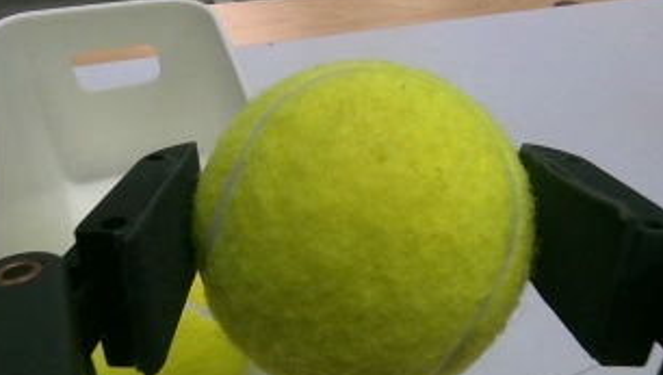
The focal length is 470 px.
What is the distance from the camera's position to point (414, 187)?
7.2 centimetres

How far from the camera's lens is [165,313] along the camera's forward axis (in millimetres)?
82

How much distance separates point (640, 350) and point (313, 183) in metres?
0.064

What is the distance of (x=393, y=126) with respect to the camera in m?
0.076

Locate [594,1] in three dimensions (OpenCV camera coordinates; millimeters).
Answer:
(298, -210, 546)

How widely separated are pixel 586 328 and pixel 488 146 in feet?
0.124

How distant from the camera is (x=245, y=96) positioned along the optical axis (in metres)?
0.191

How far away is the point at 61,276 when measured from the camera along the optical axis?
6.9 centimetres

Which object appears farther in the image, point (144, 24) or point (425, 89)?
point (144, 24)

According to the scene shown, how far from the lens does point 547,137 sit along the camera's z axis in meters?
0.345

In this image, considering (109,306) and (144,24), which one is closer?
(109,306)

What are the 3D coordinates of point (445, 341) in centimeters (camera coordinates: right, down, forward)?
(1.9, 2.5, 7.6)

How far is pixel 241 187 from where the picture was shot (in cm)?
7.7

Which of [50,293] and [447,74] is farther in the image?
[447,74]

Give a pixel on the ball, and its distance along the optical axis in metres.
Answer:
(367, 226), 0.071 metres

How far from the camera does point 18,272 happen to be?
72 millimetres
